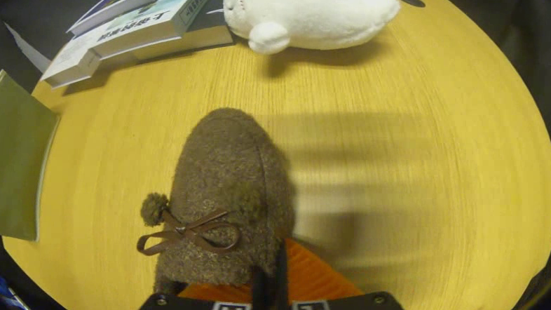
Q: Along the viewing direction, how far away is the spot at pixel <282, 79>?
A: 9.1 inches
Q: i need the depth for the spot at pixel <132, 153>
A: 8.7 inches
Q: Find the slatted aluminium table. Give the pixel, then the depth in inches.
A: I'd need a view that shows the slatted aluminium table, and this one doesn't.
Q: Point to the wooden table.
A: <432, 171>
